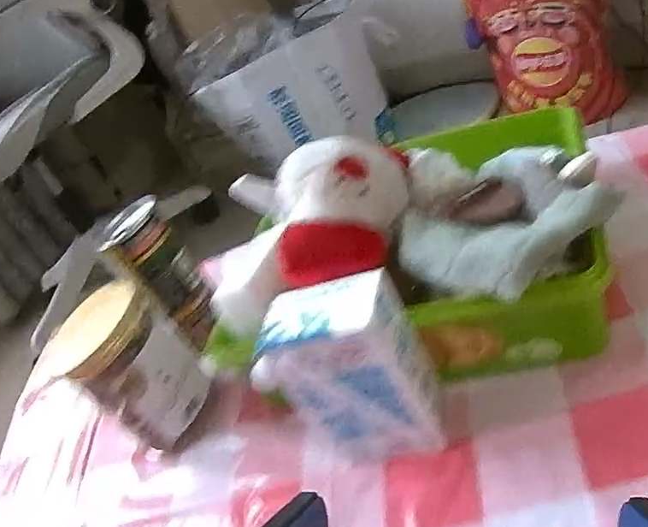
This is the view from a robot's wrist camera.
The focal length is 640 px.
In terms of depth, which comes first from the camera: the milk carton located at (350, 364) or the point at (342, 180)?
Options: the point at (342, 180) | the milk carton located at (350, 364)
the milk carton located at (350, 364)
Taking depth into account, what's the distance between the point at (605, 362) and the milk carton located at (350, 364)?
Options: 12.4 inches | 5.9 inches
5.9 inches
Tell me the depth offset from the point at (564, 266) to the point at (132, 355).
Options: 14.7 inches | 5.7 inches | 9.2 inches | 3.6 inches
3.6 inches
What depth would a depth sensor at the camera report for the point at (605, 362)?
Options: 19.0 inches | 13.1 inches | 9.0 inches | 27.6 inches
13.1 inches
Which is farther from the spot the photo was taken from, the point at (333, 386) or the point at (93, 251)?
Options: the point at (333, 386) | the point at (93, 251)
the point at (93, 251)
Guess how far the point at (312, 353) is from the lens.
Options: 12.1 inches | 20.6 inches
12.1 inches
